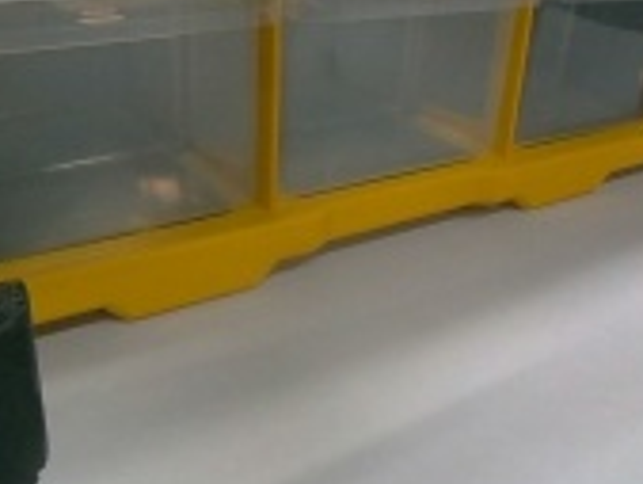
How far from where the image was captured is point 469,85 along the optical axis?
34.3 cm

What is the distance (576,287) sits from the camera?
31.3 centimetres

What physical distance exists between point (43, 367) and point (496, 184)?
0.205 meters

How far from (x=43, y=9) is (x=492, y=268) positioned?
0.187 m

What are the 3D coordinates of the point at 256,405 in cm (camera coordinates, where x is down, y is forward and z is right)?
(4.7, 23.5, -1.8)

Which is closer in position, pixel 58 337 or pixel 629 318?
pixel 58 337

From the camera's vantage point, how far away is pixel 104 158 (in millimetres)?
264

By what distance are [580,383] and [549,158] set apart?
0.145 metres

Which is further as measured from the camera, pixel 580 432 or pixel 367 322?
pixel 367 322

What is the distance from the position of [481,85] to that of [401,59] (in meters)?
0.047

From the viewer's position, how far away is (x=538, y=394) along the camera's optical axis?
0.249 meters

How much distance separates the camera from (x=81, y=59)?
24.8 cm

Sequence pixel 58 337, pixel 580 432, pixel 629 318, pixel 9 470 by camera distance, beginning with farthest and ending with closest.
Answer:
1. pixel 629 318
2. pixel 58 337
3. pixel 580 432
4. pixel 9 470

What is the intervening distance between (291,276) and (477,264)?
75mm

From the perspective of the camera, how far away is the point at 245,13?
257 mm

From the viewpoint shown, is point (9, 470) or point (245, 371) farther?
point (245, 371)

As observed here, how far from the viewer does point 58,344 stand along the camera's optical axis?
253 millimetres

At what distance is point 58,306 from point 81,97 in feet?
0.211

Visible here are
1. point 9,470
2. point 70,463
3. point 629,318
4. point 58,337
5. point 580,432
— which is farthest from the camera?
point 629,318

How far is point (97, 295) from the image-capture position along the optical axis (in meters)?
0.261

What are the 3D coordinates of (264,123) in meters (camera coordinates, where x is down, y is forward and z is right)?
(-0.041, 0.288, -0.020)

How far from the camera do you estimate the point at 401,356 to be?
0.863 feet

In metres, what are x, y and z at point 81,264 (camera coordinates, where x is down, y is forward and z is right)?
(0.007, 0.256, -0.074)
